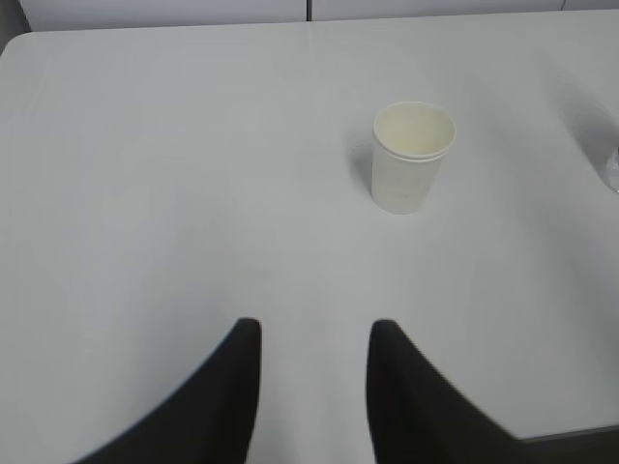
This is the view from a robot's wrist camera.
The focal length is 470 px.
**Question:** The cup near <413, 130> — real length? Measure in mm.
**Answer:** Around 100 millimeters

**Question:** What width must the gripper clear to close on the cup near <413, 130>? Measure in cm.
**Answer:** Around 5.8 centimeters

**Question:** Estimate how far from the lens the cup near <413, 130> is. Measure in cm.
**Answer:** Around 44.3 centimeters

